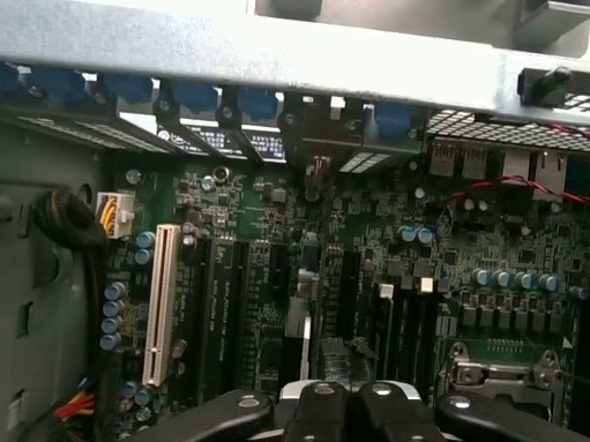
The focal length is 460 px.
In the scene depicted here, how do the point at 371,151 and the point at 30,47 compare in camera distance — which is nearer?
the point at 30,47

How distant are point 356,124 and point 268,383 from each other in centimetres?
17.1

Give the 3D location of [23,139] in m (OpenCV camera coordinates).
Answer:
(-0.108, -0.033, 0.186)

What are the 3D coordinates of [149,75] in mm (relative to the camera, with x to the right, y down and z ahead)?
(-34, -35, 109)

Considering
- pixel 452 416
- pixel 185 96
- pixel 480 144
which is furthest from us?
pixel 480 144

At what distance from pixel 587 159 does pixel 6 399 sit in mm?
306

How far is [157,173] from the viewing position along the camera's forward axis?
0.851 ft

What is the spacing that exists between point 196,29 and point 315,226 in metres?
0.163

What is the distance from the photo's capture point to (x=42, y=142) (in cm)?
19.8

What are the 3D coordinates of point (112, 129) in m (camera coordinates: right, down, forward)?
(-0.070, -0.035, 0.178)

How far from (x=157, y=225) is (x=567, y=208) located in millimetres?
238

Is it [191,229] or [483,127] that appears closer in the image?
[483,127]

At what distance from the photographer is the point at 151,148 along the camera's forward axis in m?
0.235

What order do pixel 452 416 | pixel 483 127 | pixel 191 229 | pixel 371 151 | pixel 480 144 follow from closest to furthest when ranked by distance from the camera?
pixel 452 416 → pixel 371 151 → pixel 483 127 → pixel 480 144 → pixel 191 229

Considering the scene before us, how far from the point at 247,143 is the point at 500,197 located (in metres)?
0.155

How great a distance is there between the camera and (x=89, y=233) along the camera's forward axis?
0.212 m

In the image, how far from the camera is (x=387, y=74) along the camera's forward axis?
0.352 ft

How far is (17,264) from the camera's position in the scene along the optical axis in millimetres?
193

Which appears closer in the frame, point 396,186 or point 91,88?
point 91,88

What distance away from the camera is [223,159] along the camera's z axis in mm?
259

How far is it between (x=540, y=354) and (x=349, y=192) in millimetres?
149

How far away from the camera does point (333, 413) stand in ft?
0.322

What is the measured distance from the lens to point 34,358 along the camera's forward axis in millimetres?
212
